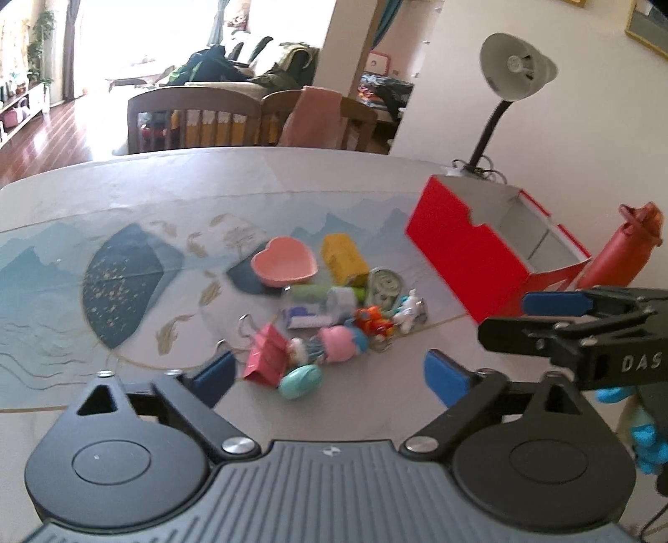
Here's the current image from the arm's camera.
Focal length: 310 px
which one closer to camera, point x=361, y=375 or point x=125, y=208?
Answer:
Point x=361, y=375
which one closer to camera, point x=109, y=225 or point x=158, y=61?
Answer:
Point x=109, y=225
which one closer to camera, point x=68, y=193 or point x=345, y=28?
Answer:
Point x=68, y=193
Under 2000 mm from the camera, point x=423, y=72?
Answer:
Yes
Measure how far point x=109, y=225 and point x=345, y=28 are from each other. Use millimetres.
Answer:
2014 mm
